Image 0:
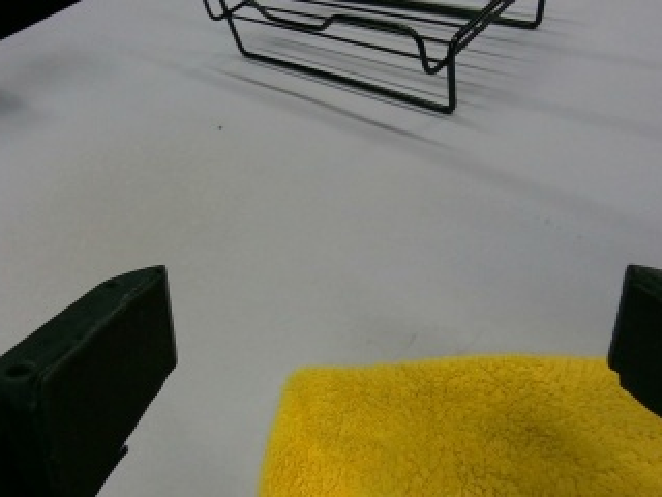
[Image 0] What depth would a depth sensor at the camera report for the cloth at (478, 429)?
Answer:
Approximately 13.8 centimeters
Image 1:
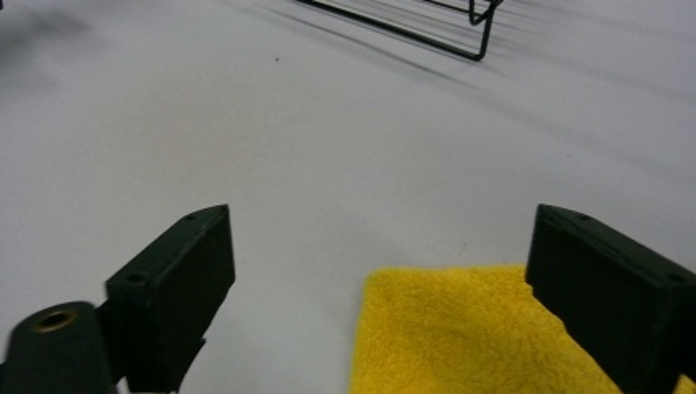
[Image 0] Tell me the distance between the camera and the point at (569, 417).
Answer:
Approximately 13.5 centimeters
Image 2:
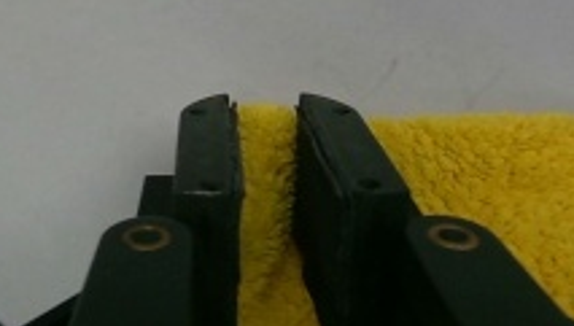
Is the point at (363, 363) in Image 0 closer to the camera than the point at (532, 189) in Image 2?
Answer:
No
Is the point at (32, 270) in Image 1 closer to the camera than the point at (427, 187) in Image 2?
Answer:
No
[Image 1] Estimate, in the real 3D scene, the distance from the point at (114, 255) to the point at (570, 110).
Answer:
Approximately 26.9 centimeters
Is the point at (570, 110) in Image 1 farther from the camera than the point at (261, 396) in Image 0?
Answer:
Yes
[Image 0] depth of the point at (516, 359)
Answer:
Approximately 15.0 centimeters
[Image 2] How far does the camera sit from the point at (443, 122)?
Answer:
Approximately 10.9 centimeters
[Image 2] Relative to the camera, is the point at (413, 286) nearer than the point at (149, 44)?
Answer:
Yes
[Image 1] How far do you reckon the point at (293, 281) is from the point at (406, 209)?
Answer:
Approximately 6.7 centimeters
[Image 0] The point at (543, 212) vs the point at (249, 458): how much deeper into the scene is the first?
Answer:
Approximately 4.0 centimeters
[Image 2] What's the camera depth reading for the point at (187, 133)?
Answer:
Approximately 8.5 centimeters
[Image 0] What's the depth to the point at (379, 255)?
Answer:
Approximately 20.2 centimeters
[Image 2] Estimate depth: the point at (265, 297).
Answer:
Approximately 9.2 centimeters
